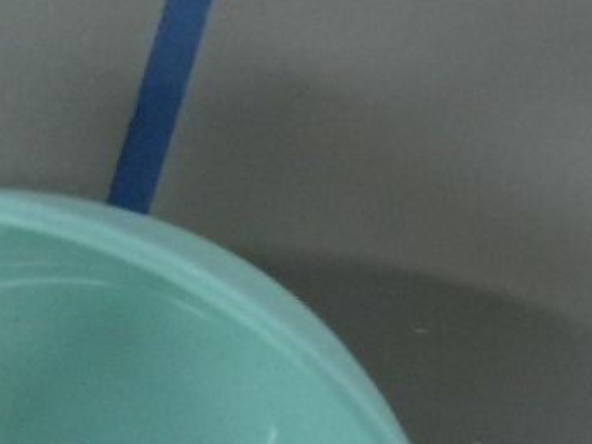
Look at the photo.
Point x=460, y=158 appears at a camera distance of 0.179 m.
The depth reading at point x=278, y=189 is 0.181 m.
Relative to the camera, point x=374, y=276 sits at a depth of 0.182 m.
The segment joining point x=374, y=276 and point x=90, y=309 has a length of 0.065 m.
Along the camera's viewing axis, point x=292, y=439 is 0.180 m out.
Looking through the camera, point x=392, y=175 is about 0.180 m away.
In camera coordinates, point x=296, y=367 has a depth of 0.178 m.
